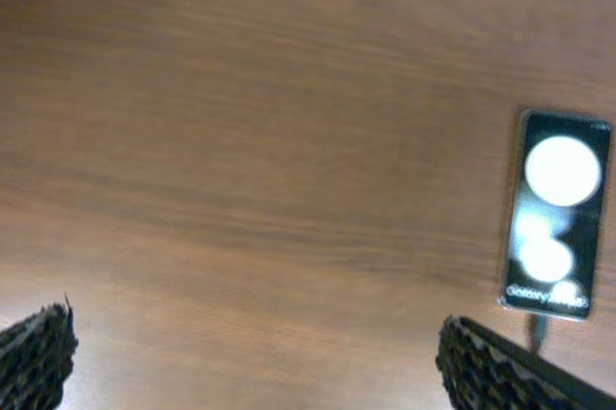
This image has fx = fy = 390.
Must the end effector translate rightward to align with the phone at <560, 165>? Yes.
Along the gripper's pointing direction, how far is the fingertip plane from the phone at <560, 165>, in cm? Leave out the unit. 23.4
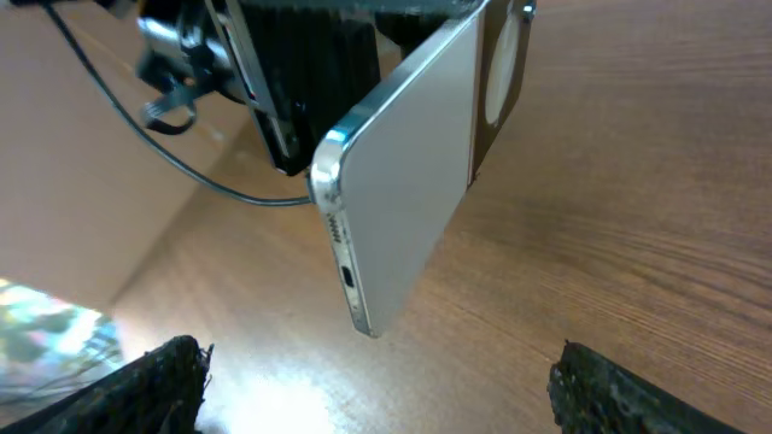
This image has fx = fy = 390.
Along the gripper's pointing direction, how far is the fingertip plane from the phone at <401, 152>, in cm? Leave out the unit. 2.6
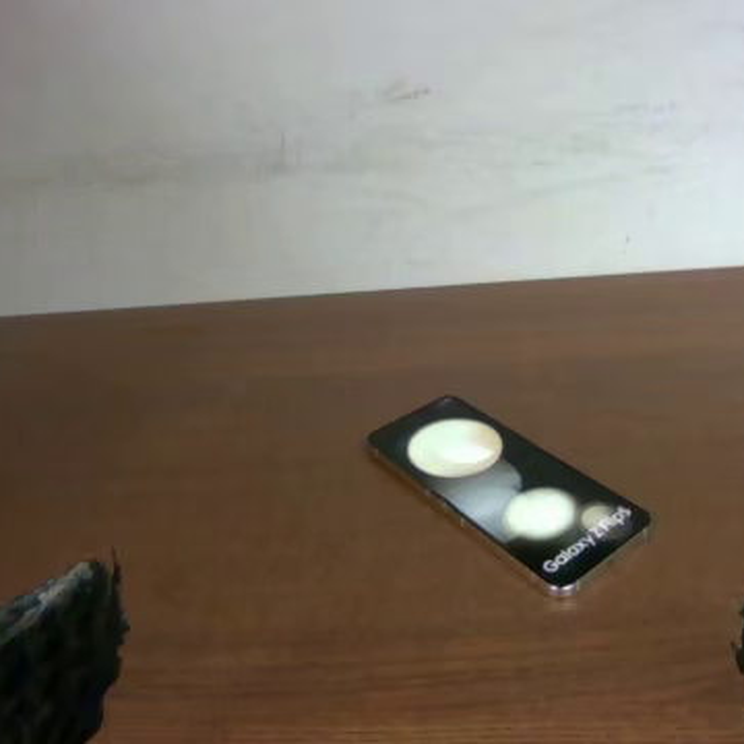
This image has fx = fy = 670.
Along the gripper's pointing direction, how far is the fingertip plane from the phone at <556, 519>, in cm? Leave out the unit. 20.5
